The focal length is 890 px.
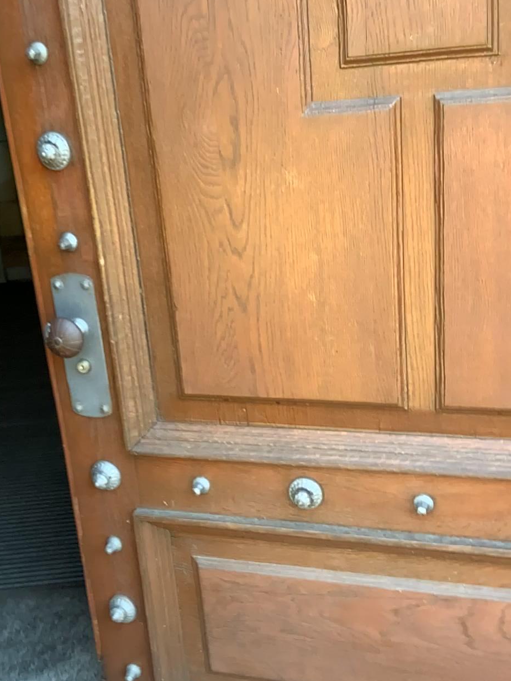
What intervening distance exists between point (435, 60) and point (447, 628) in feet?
3.10

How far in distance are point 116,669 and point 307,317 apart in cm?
91

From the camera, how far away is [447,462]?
57.0 inches

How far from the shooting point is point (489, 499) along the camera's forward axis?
143 cm

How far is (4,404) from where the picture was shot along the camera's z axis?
4264mm

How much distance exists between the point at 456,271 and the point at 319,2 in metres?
0.44

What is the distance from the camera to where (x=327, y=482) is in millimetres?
1520

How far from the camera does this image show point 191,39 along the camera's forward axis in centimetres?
136

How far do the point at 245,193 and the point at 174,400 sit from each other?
40cm

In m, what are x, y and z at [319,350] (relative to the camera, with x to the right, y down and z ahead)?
(0.10, 0.02, 1.45)

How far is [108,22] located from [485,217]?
0.65 m

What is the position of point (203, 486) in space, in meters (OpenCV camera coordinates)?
(-0.10, 0.27, 1.62)

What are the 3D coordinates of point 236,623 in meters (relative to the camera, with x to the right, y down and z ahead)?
(-0.04, 0.55, 1.71)

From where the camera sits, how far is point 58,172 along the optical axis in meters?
1.49

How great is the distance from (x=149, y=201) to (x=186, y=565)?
708 mm

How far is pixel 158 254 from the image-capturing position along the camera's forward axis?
4.94 feet

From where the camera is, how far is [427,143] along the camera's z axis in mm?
1301

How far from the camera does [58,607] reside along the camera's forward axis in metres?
2.61

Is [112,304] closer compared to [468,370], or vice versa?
[468,370]
